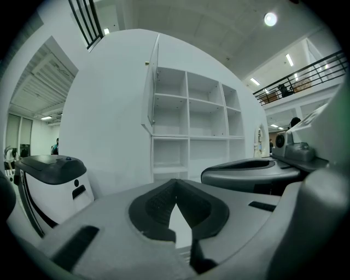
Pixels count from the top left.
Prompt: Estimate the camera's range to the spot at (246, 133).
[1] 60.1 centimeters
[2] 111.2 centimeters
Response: 2

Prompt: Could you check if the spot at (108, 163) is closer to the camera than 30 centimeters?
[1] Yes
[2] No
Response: 2

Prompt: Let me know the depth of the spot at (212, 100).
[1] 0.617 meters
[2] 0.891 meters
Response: 2

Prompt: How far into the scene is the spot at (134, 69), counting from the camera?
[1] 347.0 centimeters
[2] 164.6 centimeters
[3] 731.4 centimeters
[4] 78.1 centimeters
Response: 4

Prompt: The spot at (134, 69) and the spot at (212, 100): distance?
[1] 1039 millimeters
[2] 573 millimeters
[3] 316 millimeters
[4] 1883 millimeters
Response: 1

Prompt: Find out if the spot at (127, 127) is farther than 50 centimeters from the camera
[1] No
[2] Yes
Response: 2

